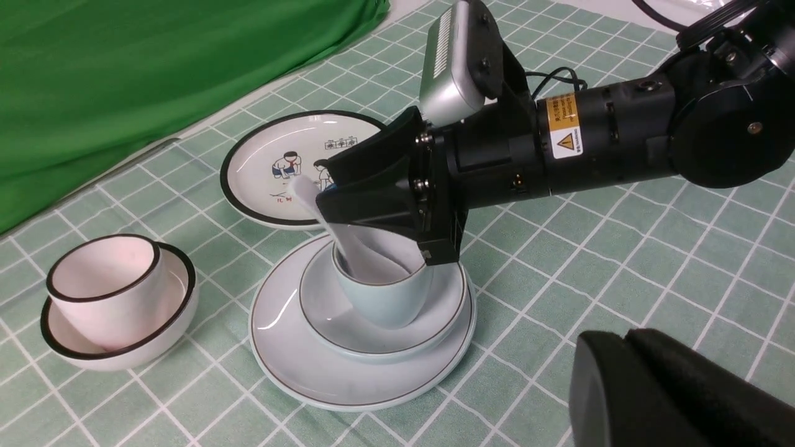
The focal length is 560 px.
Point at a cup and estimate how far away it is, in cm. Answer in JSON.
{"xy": [106, 278], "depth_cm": 43.2}
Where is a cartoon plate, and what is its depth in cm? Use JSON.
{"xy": [288, 148], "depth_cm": 62.6}
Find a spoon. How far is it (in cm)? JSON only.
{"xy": [374, 269], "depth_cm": 41.1}
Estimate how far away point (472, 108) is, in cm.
26.9
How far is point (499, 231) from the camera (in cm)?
52.8
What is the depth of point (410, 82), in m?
0.72
